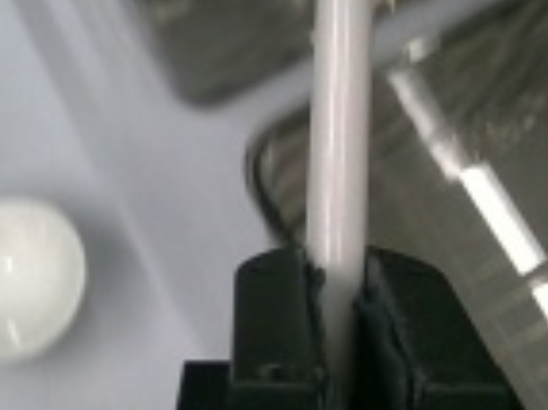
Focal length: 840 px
Estimate, in the real 3D scene, the distance from the chopstick at 346,24 to the surface at 350,205.
[A] 39 millimeters
[B] 22 millimeters
[B]
how far between the surface at 17,139 and the surface at 350,174
[A] 318 millimeters
[B] 167 millimeters
[B]
Estimate depth: the chopstick at 346,24.
[A] 102 millimeters
[B] 64 millimeters
[A]
Which one is farther, camera-wise: the surface at 358,166 or the surface at 70,358?
[A] the surface at 70,358
[B] the surface at 358,166
[A]
Which one's nearer, the surface at 17,139 or the surface at 350,174?
[A] the surface at 17,139
[B] the surface at 350,174
[B]
ok so the surface at 189,250 and the surface at 350,205, which one is further away from the camera in this shot
[A] the surface at 350,205
[B] the surface at 189,250
[B]
Please give distance of the surface at 189,250 from the surface at 93,404.
[A] 33 millimeters
[B] 75 millimeters
[C] 49 millimeters
[D] 115 millimeters
[C]
Give the depth of the surface at 93,404 relative to the camera.
[A] 114 millimeters
[B] 159 millimeters
[C] 223 millimeters
[C]
